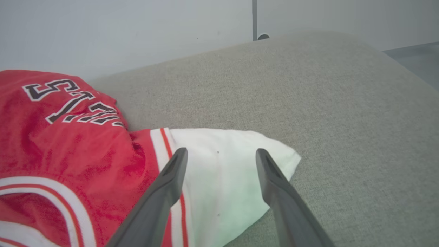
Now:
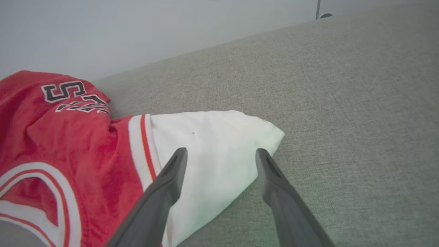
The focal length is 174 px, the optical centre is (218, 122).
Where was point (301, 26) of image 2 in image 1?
[229, 50]
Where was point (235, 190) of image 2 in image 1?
hidden
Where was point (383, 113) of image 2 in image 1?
[270, 123]
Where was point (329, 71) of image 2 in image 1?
[240, 90]
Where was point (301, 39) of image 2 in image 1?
[226, 62]
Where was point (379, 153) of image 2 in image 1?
hidden
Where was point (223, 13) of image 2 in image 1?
[170, 32]
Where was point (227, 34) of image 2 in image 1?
[176, 51]
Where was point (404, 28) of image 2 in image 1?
[303, 53]
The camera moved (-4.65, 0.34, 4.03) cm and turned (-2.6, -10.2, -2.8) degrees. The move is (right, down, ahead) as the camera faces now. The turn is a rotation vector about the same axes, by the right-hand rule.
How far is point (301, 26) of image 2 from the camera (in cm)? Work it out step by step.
In image 1: (229, 50)
Lens distortion: small
With the camera's turn undone = (229, 50) rotated by (2.6, 10.2, 2.8) degrees = (265, 40)
Parallax in x = 265 - 301 = -36 px
Pixels from centre = 265 - 218 = 47 px
Depth = (focal length * move right - pixels from centre * move ahead) / parallax = (174 * (-4.65) - 47 * 4.03) / (-36) = (-809.1 - 189.41) / (-36) = -998.51 / (-36) = 27.7 cm
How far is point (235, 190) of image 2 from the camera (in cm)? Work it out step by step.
In image 1: hidden, so can't triangulate
Depth by eye: about 13.2 cm
